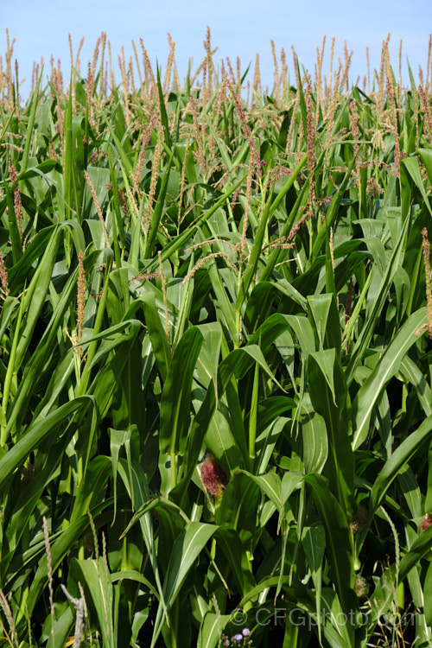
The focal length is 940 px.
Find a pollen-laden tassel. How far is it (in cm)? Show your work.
Position in the image: (80, 301)
Edge pixels: (79, 356), (81, 250)
Apparent size = sqrt((81 - 79)^2 + (356 - 250)^2) = 106 px
Physical size: about 23.0 cm
Depth = focal length * physical size / apparent size = 940 * 23.0 / 106 = 204.0 cm
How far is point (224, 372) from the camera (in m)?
2.127
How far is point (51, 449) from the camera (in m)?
2.173
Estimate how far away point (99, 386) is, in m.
2.149
